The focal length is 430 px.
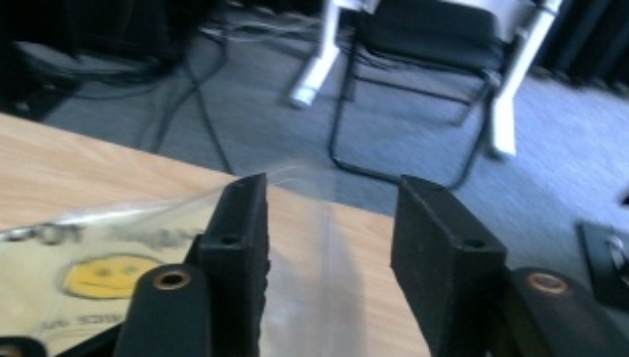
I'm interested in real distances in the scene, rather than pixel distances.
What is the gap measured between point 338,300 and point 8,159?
15.78 inches

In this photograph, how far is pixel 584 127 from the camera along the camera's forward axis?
1737 millimetres

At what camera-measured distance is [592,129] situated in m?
1.735

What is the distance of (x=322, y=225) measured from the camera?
1.500 ft

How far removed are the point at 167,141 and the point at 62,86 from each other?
529 millimetres

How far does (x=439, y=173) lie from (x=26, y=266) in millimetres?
1337

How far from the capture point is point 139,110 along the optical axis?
1535mm

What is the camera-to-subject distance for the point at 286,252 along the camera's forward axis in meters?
0.426

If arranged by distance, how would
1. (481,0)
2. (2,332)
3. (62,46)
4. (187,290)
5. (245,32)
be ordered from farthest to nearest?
(245,32) > (481,0) > (62,46) > (2,332) > (187,290)

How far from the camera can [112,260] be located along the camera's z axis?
279 millimetres

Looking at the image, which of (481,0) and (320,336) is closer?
(320,336)

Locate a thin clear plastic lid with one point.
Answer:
(320, 252)

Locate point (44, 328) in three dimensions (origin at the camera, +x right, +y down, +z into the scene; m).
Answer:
(-0.185, 0.103, 0.280)

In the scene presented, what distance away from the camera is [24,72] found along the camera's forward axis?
144.2 cm

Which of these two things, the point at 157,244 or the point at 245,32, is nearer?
the point at 157,244

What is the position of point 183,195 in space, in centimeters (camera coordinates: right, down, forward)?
(-14.4, 1.9, 46.5)

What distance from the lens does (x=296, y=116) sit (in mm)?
1602

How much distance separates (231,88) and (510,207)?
3.552 ft
